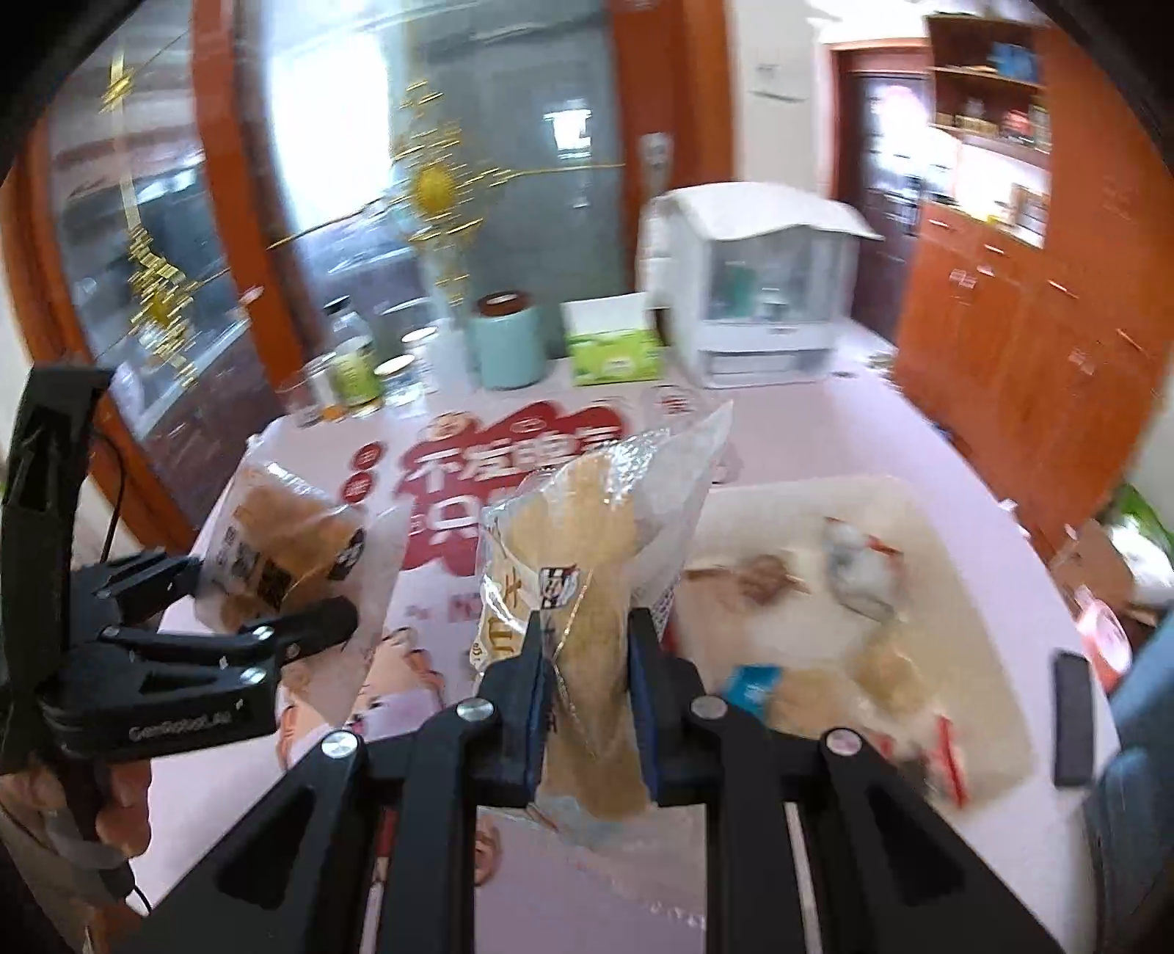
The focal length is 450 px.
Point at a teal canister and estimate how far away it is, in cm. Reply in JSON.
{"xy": [503, 332], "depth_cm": 60.8}
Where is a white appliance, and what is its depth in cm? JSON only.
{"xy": [760, 269], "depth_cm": 51.8}
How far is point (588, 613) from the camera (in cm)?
11.3
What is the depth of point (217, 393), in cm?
126.5
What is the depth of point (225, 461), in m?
1.309
